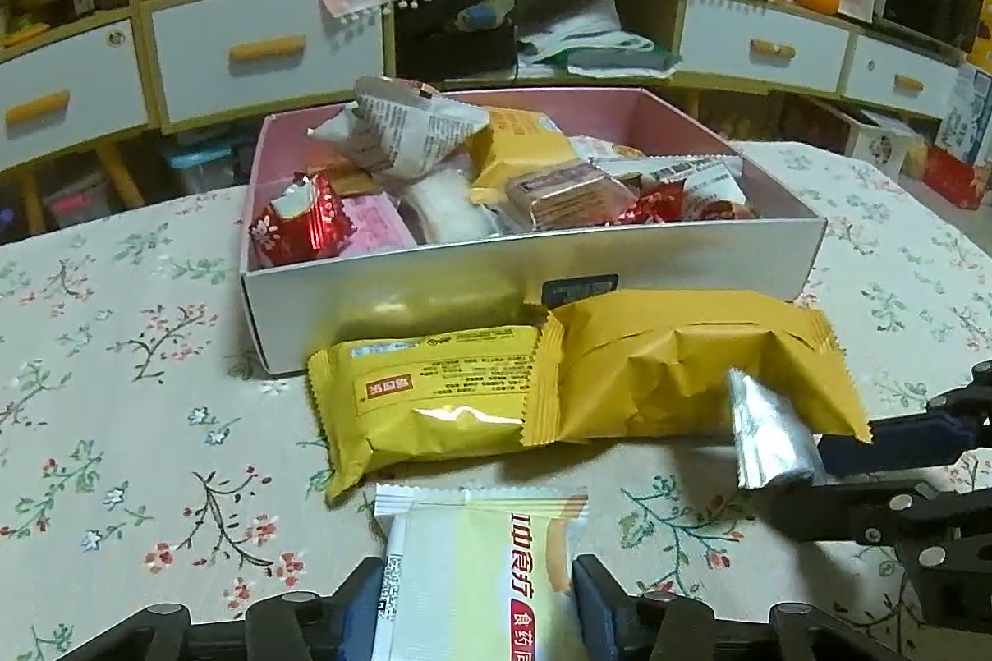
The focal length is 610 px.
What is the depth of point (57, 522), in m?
0.177
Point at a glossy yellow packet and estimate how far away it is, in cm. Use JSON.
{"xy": [645, 361], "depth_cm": 17.9}
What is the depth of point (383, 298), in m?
0.214
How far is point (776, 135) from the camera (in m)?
1.290
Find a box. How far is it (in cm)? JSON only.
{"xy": [863, 135], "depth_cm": 113.8}
